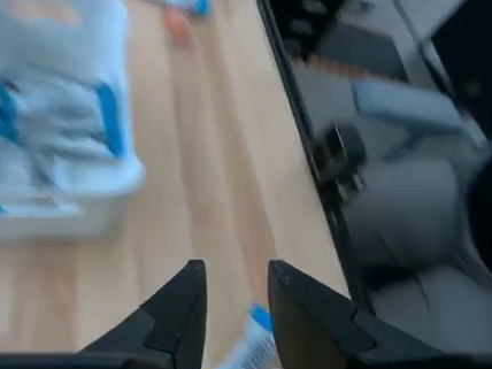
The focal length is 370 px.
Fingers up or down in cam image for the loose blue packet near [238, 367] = down
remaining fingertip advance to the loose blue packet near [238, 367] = 114 mm
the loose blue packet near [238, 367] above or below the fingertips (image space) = below
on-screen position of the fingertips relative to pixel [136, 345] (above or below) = above
